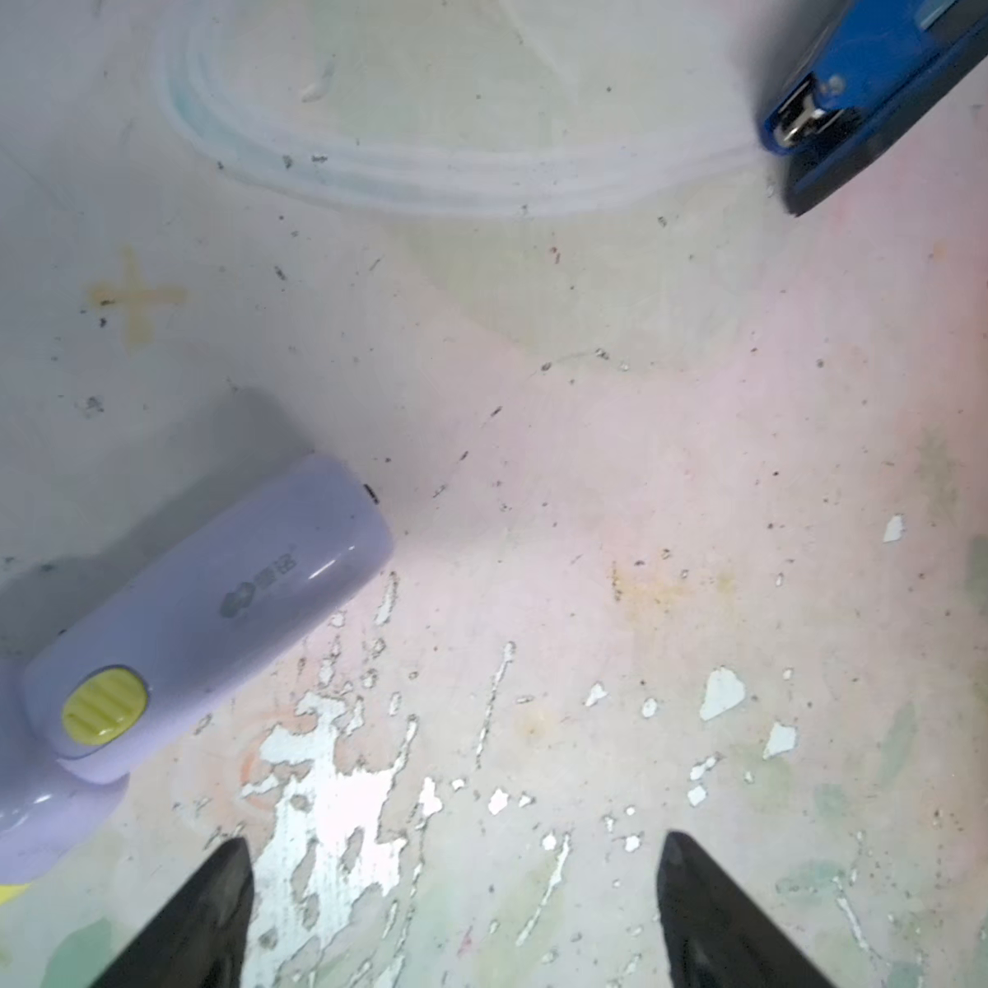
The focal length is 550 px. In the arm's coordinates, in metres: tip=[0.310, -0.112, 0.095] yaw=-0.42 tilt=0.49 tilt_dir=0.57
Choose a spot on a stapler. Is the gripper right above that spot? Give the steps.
Stapler: pixel (892, 53)
Spot straight below the gripper: (380, 683)
Offset right in the image: about 0.158 m
Offset up in the image: about 0.184 m
Image right, in the arm's axes = (cos(yaw), sin(yaw)) = (cos(-0.42), sin(-0.42)) = (0.913, -0.408)
Image up, in the arm's axes = (-sin(yaw), cos(yaw)) = (0.408, 0.913)
Move = offset right * image right + offset up * image up = 0.158 * (0.913, -0.408) + 0.184 * (0.408, 0.913) = (0.219, 0.104) m
Target = tip + move = (0.310, -0.112) + (0.219, 0.104) = (0.529, -0.008) m
Length of the move = sqrt(0.219^2 + 0.104^2) = 0.242 m
Lined up (within 0.02 m)? 0.242 >= 0.02, so no
